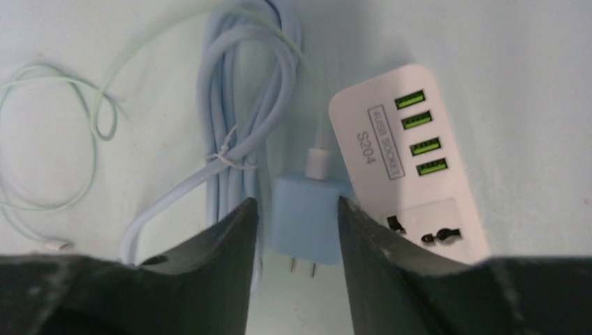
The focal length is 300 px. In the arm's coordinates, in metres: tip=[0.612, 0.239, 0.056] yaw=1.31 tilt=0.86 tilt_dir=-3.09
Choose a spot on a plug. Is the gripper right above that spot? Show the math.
Plug: pixel (307, 193)
Going straight down, the gripper lands at: (299, 202)
Gap right in the picture ≈ 0.004 m
Gap up in the picture ≈ 0.004 m
Picture right, in the arm's axes = (cos(yaw), sin(yaw)) = (cos(1.31), sin(1.31)) = (0.258, 0.966)
Picture up, in the arm's axes = (-sin(yaw), cos(yaw)) = (-0.966, 0.258)
Move = gap right × picture right + gap up × picture up = 0.004 × (0.258, 0.966) + 0.004 × (-0.966, 0.258) = (-0.003, 0.005) m
Target = tip + move = (0.612, 0.239) + (-0.003, 0.005) = (0.609, 0.244) m
Length of the move = √((-0.003)² + 0.005²) = 0.006 m
Lined up (within 0.02 m)? 0.006 < 0.02, so yes
